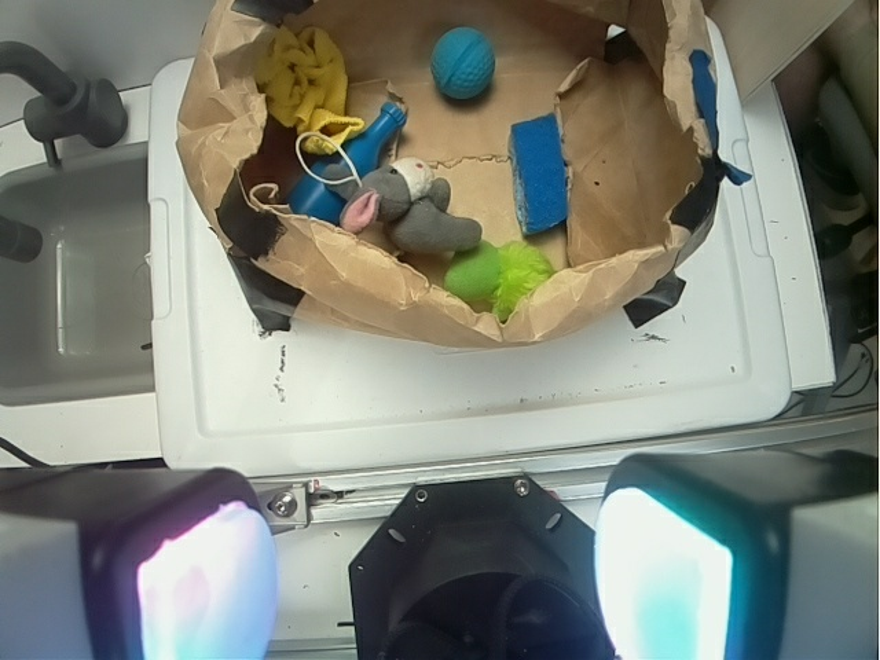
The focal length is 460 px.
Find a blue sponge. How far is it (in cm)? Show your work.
Position in the image: (539, 171)
Endpoints: (533, 120), (545, 231)
Apparent size = √((545 - 533)² + (231 - 120)²) = 112 px
Real size ≈ 6.8 cm
Distance = focal length × real size / apparent size = 460 × 6.8 / 112 = 27.9 cm
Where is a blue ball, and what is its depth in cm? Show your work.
Position in the image: (464, 62)
Endpoints: (431, 63), (494, 63)
Apparent size = 494 - 431 = 63 px
Real size ≈ 3.8 cm
Distance = focal length × real size / apparent size = 460 × 3.8 / 63 = 27.7 cm
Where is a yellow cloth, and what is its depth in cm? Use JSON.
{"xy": [305, 76], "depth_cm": 25.5}
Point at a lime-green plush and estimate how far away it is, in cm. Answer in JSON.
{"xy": [508, 275], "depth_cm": 24.7}
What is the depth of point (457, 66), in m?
0.26
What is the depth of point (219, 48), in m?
0.19
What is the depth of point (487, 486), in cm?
26.3
